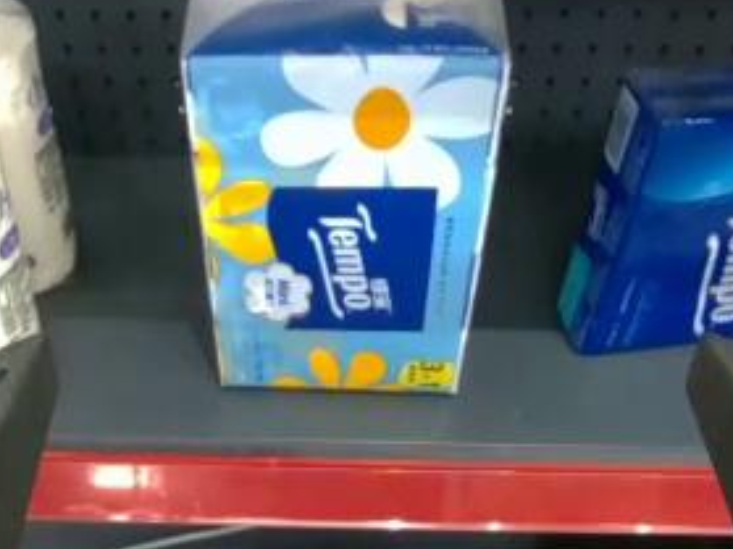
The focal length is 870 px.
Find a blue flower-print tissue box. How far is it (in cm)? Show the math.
Pixel: (342, 80)
Edges: (198, 187), (489, 187)
Size in pixels = 489 − 198 = 291 px
Real size ≈ 12.9 cm
Depth = focal length × real size / size in pixels = 870 × 12.9 / 291 = 38.6 cm
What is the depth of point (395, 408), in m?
0.48
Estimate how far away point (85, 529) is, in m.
0.87
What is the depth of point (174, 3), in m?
0.57
